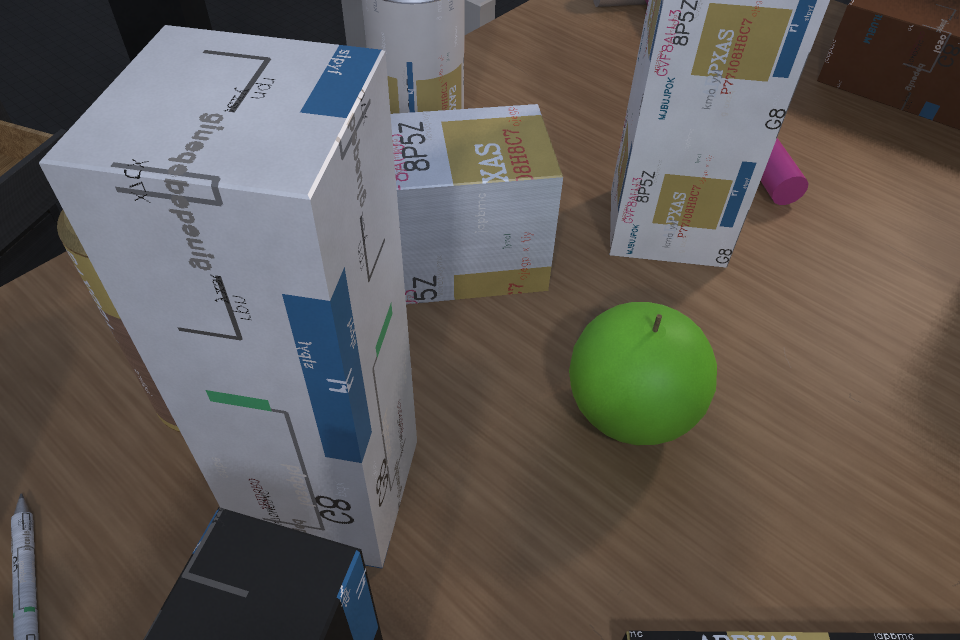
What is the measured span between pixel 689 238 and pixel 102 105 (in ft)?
1.141

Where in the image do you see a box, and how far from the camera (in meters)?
(258, 267), 0.197 meters

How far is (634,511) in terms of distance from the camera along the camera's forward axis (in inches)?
14.28

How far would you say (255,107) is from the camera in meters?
0.198

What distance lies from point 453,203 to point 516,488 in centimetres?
15.0

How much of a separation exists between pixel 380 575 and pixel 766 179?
1.195 feet

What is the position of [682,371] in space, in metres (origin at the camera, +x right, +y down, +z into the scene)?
(0.093, 0.024, 0.343)

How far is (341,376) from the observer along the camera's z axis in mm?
229

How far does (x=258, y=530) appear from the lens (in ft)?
0.565

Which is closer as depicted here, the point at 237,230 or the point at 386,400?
the point at 237,230

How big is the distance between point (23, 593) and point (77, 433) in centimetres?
8.7

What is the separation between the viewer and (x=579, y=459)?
15.00 inches

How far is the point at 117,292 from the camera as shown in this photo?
8.54 inches

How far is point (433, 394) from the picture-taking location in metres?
0.405

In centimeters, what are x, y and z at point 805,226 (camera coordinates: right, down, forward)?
(21.9, -6.3, 50.1)

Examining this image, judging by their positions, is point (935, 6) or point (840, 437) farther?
point (935, 6)

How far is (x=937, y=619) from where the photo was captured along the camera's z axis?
1.088 feet

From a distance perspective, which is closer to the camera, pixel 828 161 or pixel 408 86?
pixel 408 86
